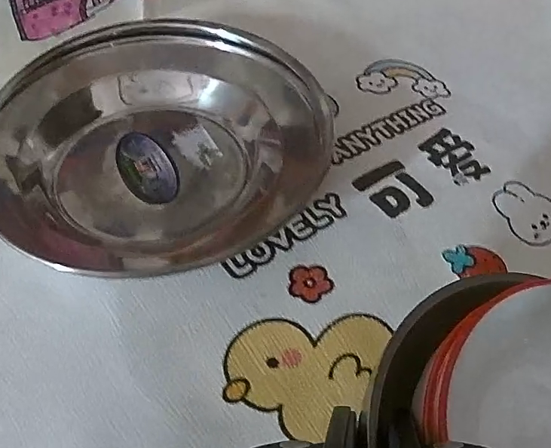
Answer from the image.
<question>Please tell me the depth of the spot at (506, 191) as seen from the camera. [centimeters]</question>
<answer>about 29.1 centimetres</answer>
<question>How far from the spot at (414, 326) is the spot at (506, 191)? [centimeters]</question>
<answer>about 16.9 centimetres</answer>
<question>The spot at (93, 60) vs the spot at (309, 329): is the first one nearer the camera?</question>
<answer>no</answer>
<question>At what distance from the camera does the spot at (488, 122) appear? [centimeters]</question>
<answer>about 32.8 centimetres</answer>
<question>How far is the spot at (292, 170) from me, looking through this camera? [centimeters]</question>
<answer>about 24.9 centimetres</answer>
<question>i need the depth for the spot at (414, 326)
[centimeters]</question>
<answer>about 15.4 centimetres</answer>
